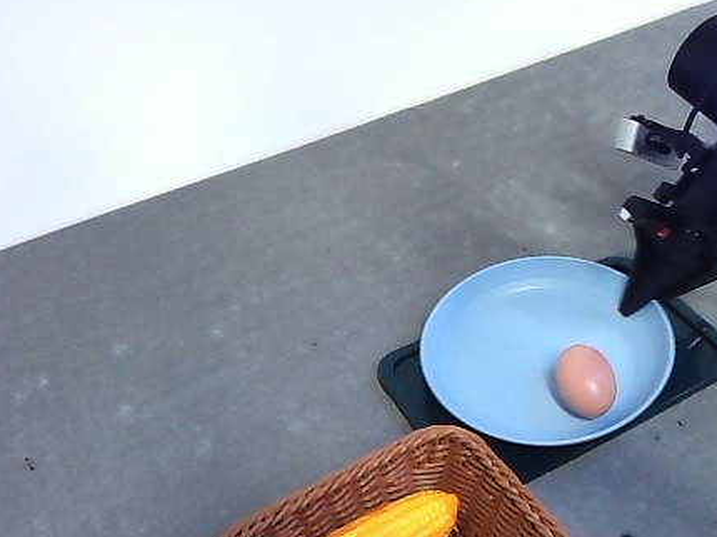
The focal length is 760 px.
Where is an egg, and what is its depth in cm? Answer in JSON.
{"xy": [587, 386], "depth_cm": 59.1}
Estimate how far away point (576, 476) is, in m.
0.569
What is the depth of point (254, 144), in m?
0.846
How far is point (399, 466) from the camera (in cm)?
51.4
